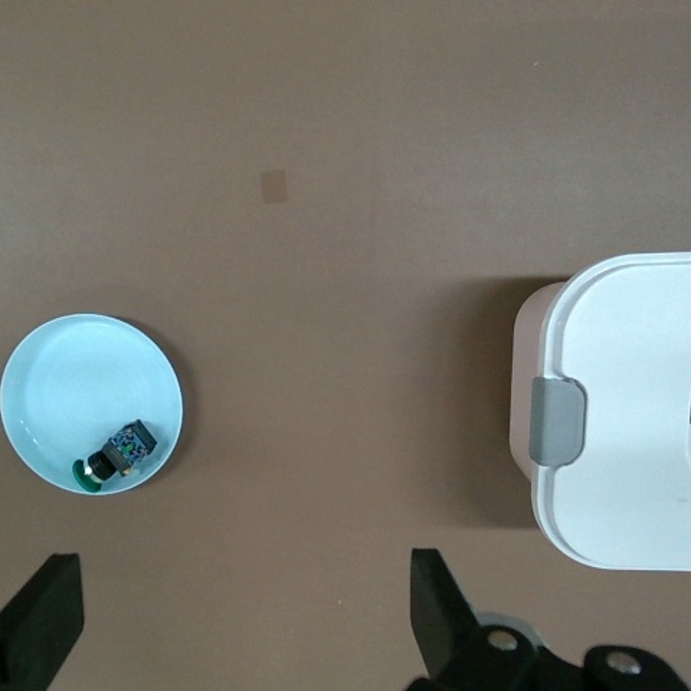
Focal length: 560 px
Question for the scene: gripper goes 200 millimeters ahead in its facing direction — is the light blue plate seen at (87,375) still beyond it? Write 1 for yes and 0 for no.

1

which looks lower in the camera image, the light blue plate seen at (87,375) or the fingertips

the fingertips

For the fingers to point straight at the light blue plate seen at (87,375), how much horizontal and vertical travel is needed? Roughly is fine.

left 191 millimeters, then up 4 millimeters

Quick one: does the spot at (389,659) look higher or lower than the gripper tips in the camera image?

lower

